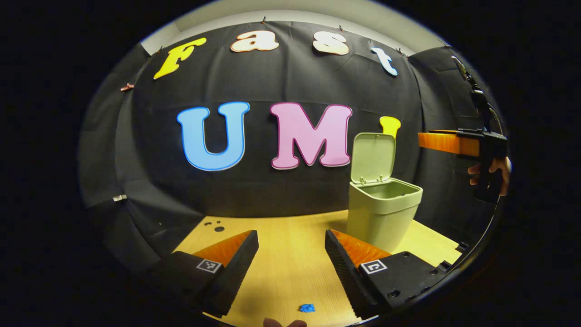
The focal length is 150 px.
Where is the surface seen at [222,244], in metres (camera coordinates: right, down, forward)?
(-0.060, 0.075, 0.100)

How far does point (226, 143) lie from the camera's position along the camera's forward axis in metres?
0.52

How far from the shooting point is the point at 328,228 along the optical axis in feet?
1.87

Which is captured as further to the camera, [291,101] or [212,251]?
[291,101]

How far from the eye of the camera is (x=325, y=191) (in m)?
0.65

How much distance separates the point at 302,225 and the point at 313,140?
1.381 feet

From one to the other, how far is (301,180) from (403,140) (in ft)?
2.18

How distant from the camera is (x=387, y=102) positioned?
583mm

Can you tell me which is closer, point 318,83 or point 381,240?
point 381,240

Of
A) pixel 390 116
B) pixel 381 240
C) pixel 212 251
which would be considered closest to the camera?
pixel 212 251

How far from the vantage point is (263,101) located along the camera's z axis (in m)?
0.50

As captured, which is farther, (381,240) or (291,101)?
(291,101)

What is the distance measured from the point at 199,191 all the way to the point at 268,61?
2.358 feet

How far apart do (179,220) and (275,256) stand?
22.67 inches

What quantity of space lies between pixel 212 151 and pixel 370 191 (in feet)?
2.11

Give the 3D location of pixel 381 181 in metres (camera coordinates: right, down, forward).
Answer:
(0.343, 0.057, 0.476)

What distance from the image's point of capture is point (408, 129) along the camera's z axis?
647mm

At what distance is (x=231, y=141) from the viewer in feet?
1.70

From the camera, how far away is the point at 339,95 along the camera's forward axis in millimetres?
541

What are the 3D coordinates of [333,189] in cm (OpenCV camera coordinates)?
(19.7, 11.2, 65.7)

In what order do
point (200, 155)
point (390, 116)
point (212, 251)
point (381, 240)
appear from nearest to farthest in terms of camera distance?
1. point (212, 251)
2. point (381, 240)
3. point (200, 155)
4. point (390, 116)

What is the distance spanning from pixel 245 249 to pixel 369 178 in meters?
0.50

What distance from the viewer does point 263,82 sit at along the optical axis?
0.48 m
